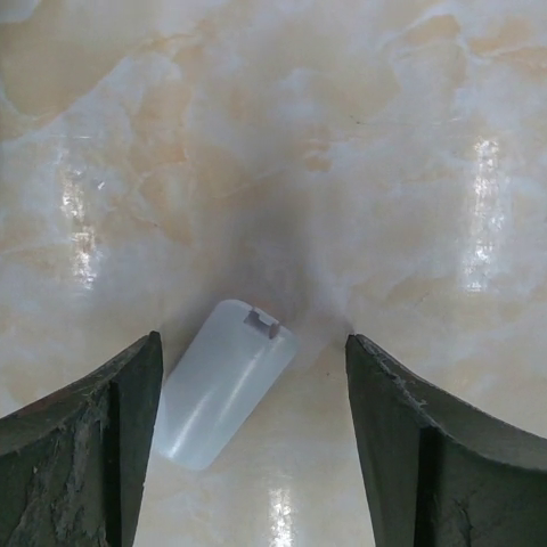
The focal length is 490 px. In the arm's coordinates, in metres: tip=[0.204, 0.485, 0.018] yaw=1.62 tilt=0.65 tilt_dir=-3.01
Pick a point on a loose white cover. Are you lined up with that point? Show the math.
Loose white cover: at (222, 393)
Where the gripper would land, going straight down: (253, 344)
Gap right in the image ≈ -0.010 m
Gap up in the image ≈ -0.016 m
Image right, in the arm's axes = (cos(yaw), sin(yaw)) = (cos(1.62), sin(1.62)) = (-0.049, 0.999)
Image up, in the arm's axes = (-sin(yaw), cos(yaw)) = (-0.999, -0.049)
Move = gap right × image right + gap up × image up = -0.010 × (-0.049, 0.999) + (-0.016) × (-0.999, -0.049) = (0.016, -0.009) m
New position = tip + move = (0.204, 0.485) + (0.016, -0.009) = (0.220, 0.476) m
Distance to move = √(0.016² + (-0.009)²) = 0.018 m
Lined up (within 0.02 m)? 0.018 < 0.02, so yes
